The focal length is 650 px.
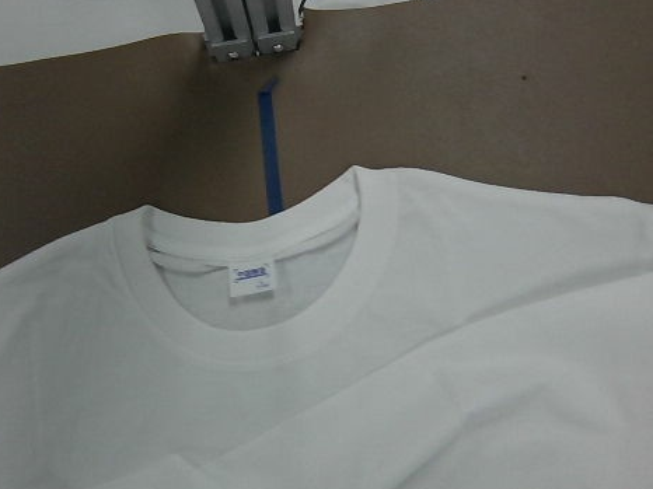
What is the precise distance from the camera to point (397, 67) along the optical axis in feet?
1.531

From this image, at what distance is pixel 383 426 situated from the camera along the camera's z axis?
397 millimetres

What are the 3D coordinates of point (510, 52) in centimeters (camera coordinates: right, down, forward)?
(13.3, -13.9, 46.5)

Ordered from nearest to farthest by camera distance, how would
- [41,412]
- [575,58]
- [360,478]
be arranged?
1. [360,478]
2. [41,412]
3. [575,58]

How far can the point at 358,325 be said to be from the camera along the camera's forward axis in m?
0.417

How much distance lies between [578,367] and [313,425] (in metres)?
0.165

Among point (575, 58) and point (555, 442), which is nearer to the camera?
point (555, 442)

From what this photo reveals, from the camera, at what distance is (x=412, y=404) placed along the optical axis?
15.74 inches

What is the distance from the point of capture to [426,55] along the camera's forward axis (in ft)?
1.536

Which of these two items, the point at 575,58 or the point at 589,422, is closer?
the point at 589,422

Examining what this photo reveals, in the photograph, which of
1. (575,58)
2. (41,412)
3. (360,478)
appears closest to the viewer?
(360,478)

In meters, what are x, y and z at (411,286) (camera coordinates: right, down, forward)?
(0.055, 0.027, 0.421)

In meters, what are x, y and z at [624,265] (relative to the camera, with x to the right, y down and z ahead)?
(0.190, 0.013, 0.417)

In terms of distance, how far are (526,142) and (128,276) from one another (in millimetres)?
286

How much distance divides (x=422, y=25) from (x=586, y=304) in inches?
9.02

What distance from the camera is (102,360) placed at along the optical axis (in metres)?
0.420

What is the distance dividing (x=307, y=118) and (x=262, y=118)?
3.2 cm

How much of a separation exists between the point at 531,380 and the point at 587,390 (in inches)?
1.31

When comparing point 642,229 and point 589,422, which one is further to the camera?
point 642,229

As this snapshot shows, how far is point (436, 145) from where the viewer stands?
44.9cm

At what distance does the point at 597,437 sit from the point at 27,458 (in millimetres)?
346

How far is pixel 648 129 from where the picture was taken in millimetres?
442

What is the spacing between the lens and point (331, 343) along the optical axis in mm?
414
